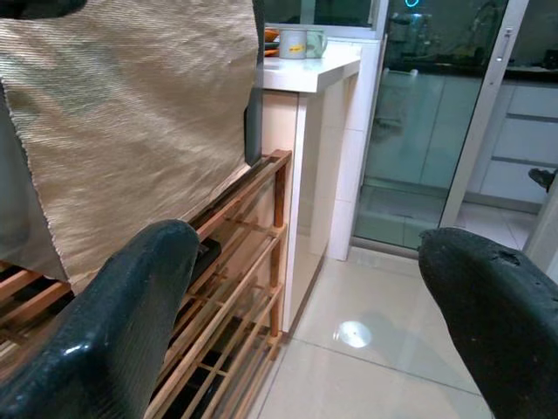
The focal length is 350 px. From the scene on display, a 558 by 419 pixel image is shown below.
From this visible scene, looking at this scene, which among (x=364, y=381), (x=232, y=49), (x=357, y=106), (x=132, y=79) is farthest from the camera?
(x=357, y=106)

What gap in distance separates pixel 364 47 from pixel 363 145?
0.293m

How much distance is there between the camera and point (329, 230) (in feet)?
4.064

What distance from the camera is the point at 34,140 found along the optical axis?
24.9 centimetres

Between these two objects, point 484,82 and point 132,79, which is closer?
point 132,79

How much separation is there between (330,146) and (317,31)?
0.328 metres

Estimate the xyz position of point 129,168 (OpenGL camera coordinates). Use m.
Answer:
(-0.136, 0.033, -0.323)

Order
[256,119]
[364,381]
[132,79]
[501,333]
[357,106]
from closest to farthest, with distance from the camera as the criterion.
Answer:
1. [501,333]
2. [132,79]
3. [256,119]
4. [364,381]
5. [357,106]

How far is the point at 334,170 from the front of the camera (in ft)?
3.638

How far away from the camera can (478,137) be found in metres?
1.148

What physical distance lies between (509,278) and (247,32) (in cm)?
46.4

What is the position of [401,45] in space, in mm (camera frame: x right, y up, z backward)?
(402, 512, -1122)

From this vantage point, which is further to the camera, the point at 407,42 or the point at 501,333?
the point at 407,42

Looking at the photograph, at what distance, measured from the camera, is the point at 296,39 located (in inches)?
37.67

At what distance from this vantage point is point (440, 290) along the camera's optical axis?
0.300 feet

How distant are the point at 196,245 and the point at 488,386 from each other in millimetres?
81

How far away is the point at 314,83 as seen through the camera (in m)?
0.677

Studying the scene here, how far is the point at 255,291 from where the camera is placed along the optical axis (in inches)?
33.46

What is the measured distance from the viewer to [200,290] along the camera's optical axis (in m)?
0.655

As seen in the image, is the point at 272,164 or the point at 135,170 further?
the point at 272,164

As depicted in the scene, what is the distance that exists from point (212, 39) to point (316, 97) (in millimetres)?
400

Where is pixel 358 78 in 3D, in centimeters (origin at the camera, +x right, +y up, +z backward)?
(25.2, 38.9, -107.1)

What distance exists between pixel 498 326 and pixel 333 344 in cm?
102.7
